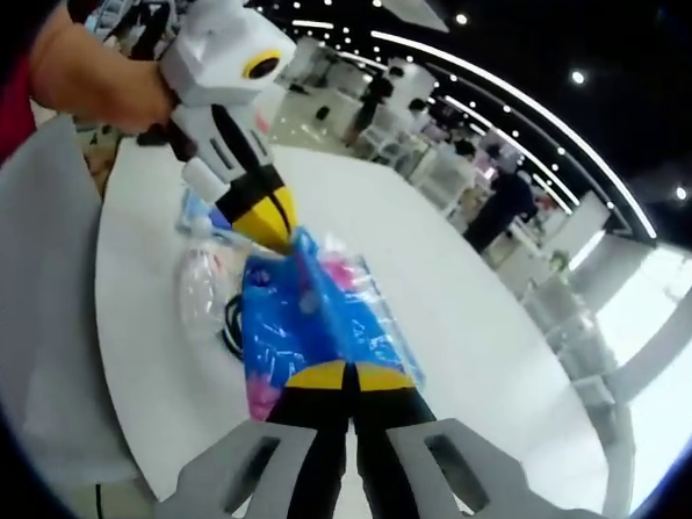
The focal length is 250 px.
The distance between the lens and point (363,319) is 6.5 inches.
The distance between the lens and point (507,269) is 100.6 inches.
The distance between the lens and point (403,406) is 2.7 inches.
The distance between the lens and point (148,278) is 10.1 inches.
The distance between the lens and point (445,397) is 14.1 inches.
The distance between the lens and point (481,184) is 110.3 inches.
